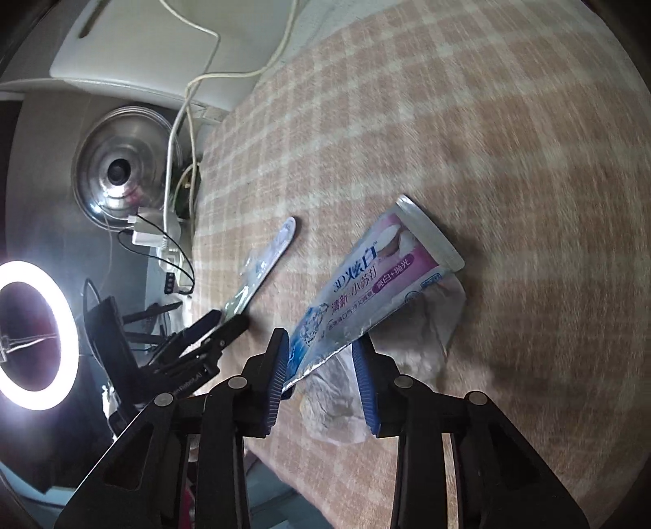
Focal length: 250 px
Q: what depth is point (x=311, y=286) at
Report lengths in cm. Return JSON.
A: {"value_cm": 17.4}
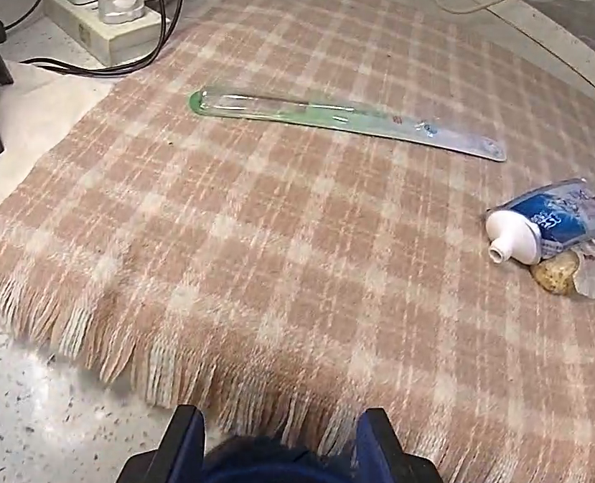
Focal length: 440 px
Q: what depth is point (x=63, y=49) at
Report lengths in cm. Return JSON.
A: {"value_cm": 30.9}
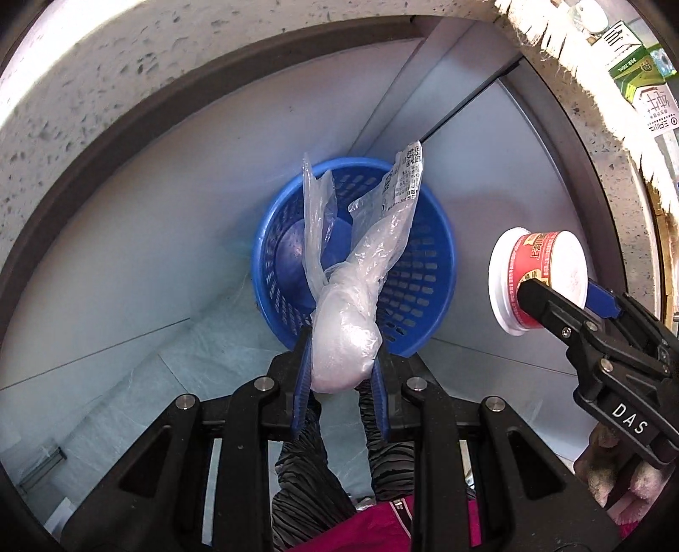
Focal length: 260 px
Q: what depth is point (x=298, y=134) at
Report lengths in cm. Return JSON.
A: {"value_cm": 17.6}
